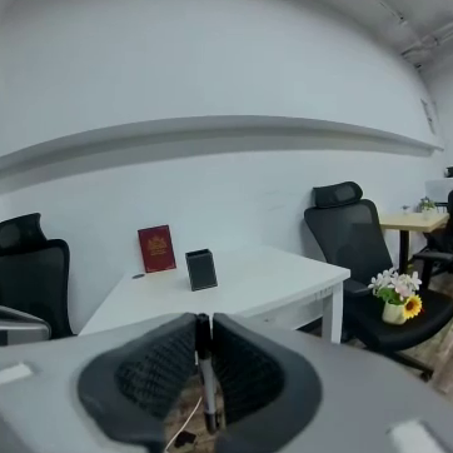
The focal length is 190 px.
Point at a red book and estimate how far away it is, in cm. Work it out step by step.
Pixel: (157, 248)
Edges: (140, 252), (171, 246)
Span in pixels = √((171 − 140)² + (252 − 246)²) = 32 px
True span ≈ 15.8 cm
Distance from the camera = focal length × true span / span in pixels = 190 × 15.8 / 32 = 93.8 cm
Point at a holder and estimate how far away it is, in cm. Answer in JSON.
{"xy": [202, 268], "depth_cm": 60.3}
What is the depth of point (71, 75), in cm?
71.2
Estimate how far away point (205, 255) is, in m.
0.60
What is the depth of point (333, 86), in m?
1.09
